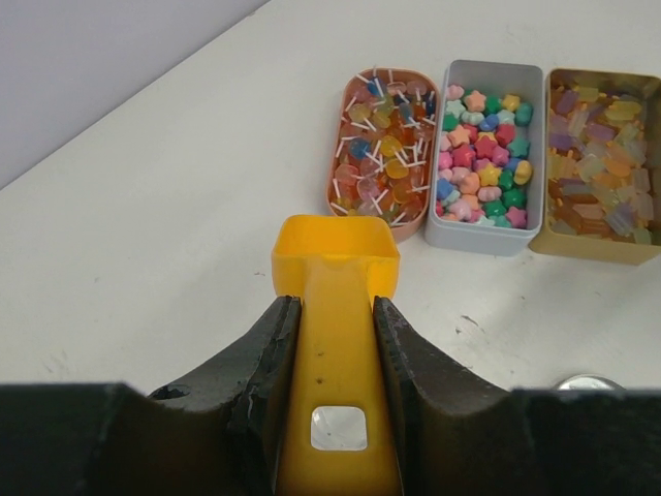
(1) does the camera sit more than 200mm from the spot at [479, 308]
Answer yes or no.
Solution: Yes.
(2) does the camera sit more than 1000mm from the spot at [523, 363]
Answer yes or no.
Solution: No.
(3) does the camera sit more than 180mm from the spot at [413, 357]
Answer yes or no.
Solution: No.
